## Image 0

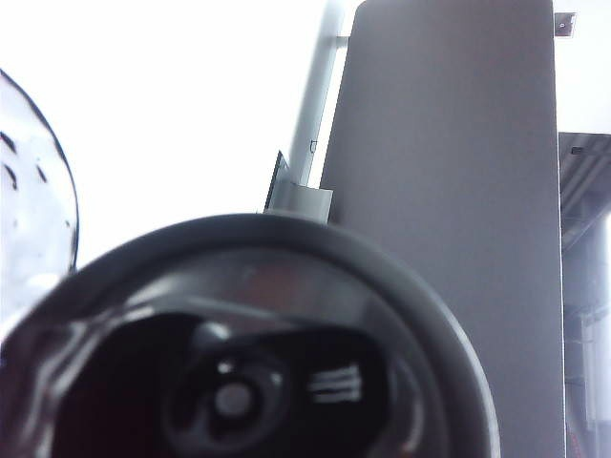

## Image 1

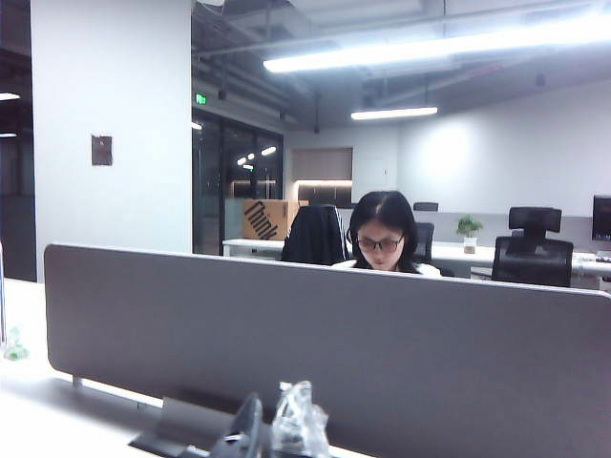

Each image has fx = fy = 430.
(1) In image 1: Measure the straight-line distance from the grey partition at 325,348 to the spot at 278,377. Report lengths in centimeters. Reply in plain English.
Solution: distance from the grey partition at 325,348 to the spot at 278,377 is roughly 11.3 cm
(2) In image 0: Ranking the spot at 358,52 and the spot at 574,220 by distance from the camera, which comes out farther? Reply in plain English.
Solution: Ranking the spot at 358,52 and the spot at 574,220 by depth, the farther comes out as the spot at 574,220.
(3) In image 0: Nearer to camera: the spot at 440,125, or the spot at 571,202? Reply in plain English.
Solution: Out of the spot at 440,125 and the spot at 571,202, closest to the camera is the spot at 440,125.
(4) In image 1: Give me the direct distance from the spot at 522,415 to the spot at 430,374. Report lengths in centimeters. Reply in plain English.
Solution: The spot at 522,415 and the spot at 430,374 sit about 13.6 cm from each other.
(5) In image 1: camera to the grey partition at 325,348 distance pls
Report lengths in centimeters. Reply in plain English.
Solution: The grey partition at 325,348 has a depth from the camera of 75.4 cm.
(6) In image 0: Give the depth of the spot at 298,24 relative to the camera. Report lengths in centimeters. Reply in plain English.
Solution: The spot at 298,24 appears at a camera distance of 55.0 cm.
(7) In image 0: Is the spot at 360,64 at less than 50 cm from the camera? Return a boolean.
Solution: False
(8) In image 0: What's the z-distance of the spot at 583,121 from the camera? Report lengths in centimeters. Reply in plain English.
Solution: The distance from the camera to the spot at 583,121 comes out to 210.6 cm.
